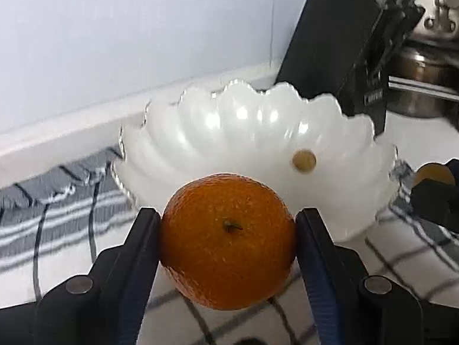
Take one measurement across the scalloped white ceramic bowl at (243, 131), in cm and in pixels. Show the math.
Actual size: about 28.1 cm
Edge pixels: (121, 131), (390, 175)
Apparent size = sqrt((390 - 121)^2 + (175 - 131)^2) = 273 px
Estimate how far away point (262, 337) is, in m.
0.248
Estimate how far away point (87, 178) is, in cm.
40.5
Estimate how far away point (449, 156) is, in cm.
45.4
